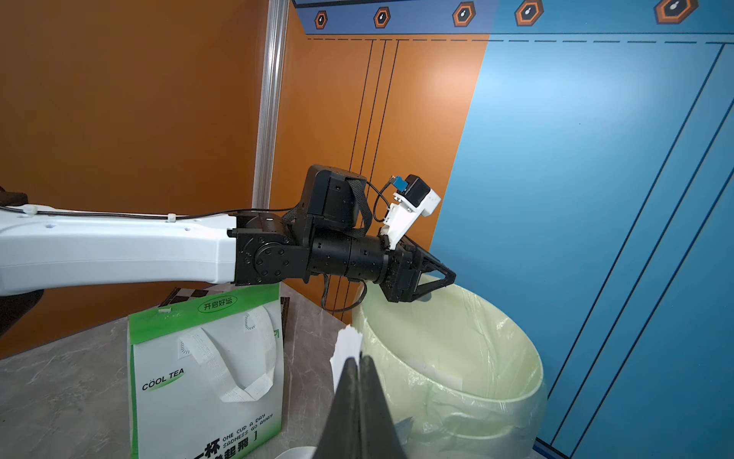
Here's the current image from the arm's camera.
What's the distance to the surface at x=276, y=113 from the camera position? Answer in a sentence.
Along the camera's viewing axis, the surface at x=276, y=113 is 33.7 in out.
The surface at x=513, y=236 and the surface at x=552, y=133: distance? Answer in a sentence.
distance from the surface at x=513, y=236 to the surface at x=552, y=133 is roughly 7.8 in
Which would the camera see as farther away: the surface at x=242, y=56 or the surface at x=513, y=236? Answer in a sentence.
For the surface at x=242, y=56 versus the surface at x=513, y=236, the deeper object is the surface at x=242, y=56.
The surface at x=560, y=97 is how far from the camera? Answer in a sentence.
From the lens, the surface at x=560, y=97 is about 18.6 in away.
Along the viewing direction, how far away is the surface at x=552, y=133? Answer in a sentence.
The surface at x=552, y=133 lies at roughly 19.1 in from the camera.
Tell me the distance from the camera to the surface at x=465, y=356. Answer in a sentence.
The surface at x=465, y=356 sits 19.2 in from the camera.
